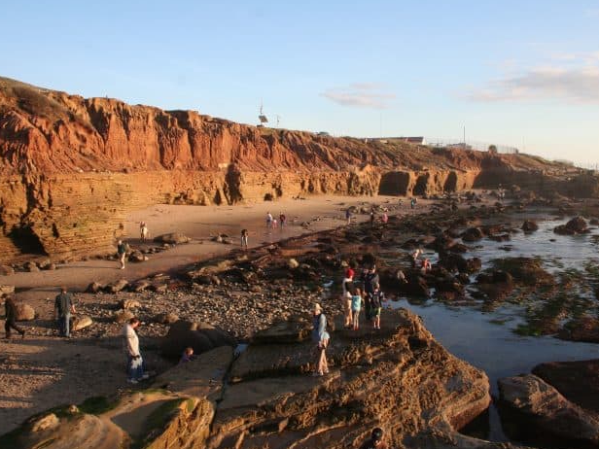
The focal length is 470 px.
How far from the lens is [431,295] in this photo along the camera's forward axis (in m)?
21.8

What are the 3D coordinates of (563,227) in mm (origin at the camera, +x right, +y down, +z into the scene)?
(23033, 295, 41266)

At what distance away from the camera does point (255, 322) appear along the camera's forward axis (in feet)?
53.3

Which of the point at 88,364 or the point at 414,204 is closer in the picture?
the point at 88,364

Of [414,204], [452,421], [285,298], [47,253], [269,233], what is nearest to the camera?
[452,421]

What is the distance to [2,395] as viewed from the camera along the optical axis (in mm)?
10156

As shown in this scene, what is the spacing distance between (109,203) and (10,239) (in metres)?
5.02

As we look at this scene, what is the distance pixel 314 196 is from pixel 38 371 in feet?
168

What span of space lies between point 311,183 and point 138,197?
26680 mm

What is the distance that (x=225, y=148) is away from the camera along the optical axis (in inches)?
2053

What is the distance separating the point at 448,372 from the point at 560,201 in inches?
2521

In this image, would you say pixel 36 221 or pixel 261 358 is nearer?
pixel 261 358

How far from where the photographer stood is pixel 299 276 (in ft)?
78.5

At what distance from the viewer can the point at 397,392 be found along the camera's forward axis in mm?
10361

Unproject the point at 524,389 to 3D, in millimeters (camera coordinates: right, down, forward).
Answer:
(5492, 4020, 11569)

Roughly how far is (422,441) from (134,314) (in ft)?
35.1

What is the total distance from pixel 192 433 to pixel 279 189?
4878 cm

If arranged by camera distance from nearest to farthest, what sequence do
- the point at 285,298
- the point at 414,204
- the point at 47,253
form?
the point at 285,298
the point at 47,253
the point at 414,204

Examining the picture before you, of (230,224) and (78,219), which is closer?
(78,219)

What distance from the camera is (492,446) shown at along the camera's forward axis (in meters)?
9.07

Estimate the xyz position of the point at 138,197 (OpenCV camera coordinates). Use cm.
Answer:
(-1361, -226, 4023)

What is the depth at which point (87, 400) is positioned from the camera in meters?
8.43

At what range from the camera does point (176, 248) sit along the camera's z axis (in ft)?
92.8
